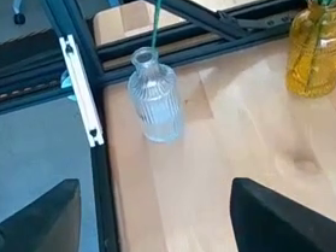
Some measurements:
1. If you stretched a string from the surface at (x=273, y=69) straight to the yellow vase seen at (x=319, y=52), how long would it be (centimeters)? Round it.
A straight line from the surface at (x=273, y=69) to the yellow vase seen at (x=319, y=52) would be 10cm long.
2. How far does the surface at (x=134, y=101) lie from the point of view of this shot (centimeters)? Round it.
The estimated depth of the surface at (x=134, y=101) from the camera is 47cm.
3. Distance between the surface at (x=39, y=180) and the surface at (x=214, y=130) please
I need it in centimeters. Round it.
In the real scene, the surface at (x=39, y=180) and the surface at (x=214, y=130) are separated by 104cm, point to point.
